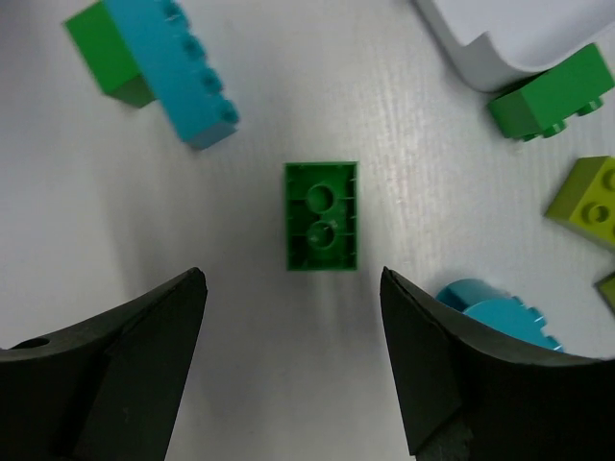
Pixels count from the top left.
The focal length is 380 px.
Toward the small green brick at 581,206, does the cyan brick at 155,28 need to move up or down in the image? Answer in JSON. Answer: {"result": "down"}
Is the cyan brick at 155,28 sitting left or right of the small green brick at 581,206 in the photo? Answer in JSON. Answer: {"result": "left"}
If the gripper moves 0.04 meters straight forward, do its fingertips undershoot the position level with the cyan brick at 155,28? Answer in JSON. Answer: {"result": true}
